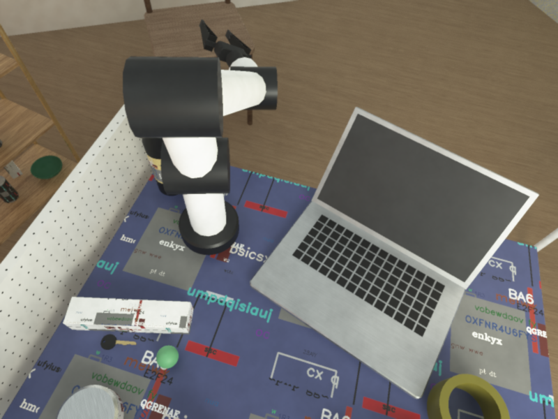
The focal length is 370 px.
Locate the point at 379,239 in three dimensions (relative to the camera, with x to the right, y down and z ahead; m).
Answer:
(0.197, 0.058, 0.729)

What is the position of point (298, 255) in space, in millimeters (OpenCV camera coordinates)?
(36, 86, 700)

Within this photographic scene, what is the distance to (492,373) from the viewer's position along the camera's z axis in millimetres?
617

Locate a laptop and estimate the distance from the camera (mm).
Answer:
[390, 247], 722 mm

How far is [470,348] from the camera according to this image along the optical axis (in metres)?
0.638

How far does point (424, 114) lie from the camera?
2169 millimetres

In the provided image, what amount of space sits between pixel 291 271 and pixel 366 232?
0.568 ft

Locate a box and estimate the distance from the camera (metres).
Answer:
(129,315), 0.596 metres

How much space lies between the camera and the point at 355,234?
0.732 metres

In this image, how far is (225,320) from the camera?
639 millimetres

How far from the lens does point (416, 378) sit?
59.4 centimetres

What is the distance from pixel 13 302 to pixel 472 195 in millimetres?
748

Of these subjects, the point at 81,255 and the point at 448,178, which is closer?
the point at 448,178

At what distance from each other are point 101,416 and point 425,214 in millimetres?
608

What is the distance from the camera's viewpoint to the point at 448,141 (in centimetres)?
205.9

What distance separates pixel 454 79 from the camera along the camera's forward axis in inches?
92.87

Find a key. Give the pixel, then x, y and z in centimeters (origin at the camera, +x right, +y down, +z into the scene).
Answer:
(113, 342), at (-26.9, 21.6, 60.7)

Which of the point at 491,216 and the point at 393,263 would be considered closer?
the point at 491,216

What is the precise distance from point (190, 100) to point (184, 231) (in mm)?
356

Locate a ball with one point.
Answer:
(167, 357)

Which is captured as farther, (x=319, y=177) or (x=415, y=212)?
(x=319, y=177)
